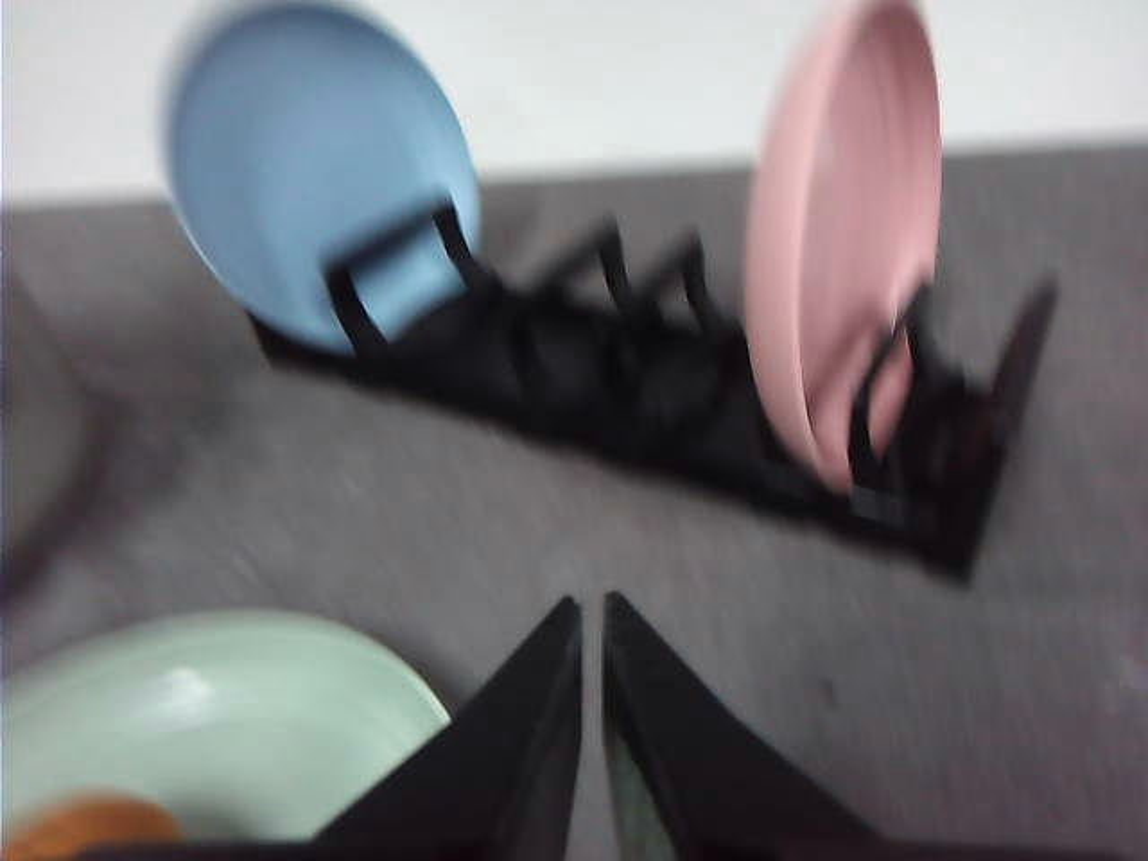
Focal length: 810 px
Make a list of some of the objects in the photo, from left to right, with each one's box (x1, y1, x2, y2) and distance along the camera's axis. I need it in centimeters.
gray pot: [0, 273, 95, 574], 34.2 cm
light green plate: [2, 612, 448, 839], 28.1 cm
orange object: [2, 795, 181, 861], 21.1 cm
blue plate: [167, 4, 479, 353], 45.7 cm
black dish rack: [251, 201, 1057, 579], 42.1 cm
pink plate: [744, 0, 942, 491], 35.8 cm

